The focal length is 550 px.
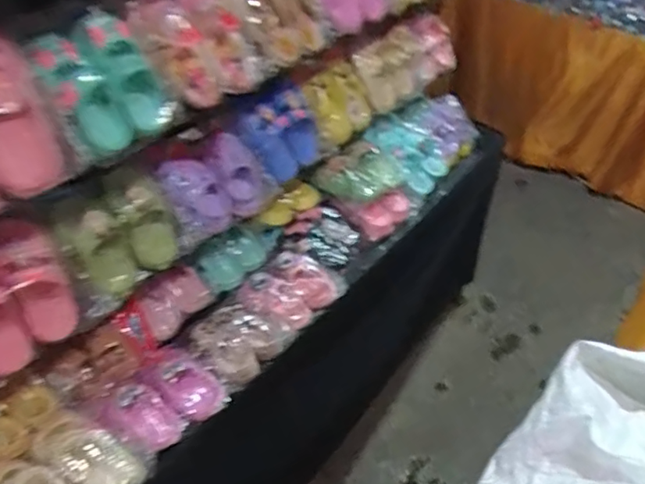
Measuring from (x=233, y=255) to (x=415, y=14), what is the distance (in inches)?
33.64

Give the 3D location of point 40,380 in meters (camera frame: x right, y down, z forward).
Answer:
(-0.442, 0.219, 0.882)

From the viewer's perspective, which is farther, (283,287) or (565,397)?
(283,287)

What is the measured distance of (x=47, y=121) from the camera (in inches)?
26.87

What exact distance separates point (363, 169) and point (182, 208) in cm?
46.2

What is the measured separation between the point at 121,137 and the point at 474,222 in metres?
1.128

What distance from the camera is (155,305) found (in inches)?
40.63

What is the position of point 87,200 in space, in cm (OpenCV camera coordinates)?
(-36.9, -6.4, 89.2)

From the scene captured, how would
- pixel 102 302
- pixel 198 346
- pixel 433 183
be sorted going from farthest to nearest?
pixel 433 183, pixel 198 346, pixel 102 302

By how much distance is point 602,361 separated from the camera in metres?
0.690

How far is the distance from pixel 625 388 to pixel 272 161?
747 mm

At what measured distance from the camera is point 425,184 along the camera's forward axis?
4.513ft

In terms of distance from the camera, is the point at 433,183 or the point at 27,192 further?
the point at 433,183

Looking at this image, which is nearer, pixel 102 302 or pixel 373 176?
pixel 102 302

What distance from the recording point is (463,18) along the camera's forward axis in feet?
8.468

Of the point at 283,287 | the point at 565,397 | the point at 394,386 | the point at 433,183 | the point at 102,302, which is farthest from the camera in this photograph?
the point at 394,386

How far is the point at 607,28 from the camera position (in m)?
2.306

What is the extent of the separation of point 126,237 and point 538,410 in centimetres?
66.2

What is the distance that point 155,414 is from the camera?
2.952 feet

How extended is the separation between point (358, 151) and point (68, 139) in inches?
27.55

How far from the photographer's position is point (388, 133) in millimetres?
1380

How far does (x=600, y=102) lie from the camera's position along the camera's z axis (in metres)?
2.389

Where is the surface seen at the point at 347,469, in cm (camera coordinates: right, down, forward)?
(7.0, 64.8, 154.5)
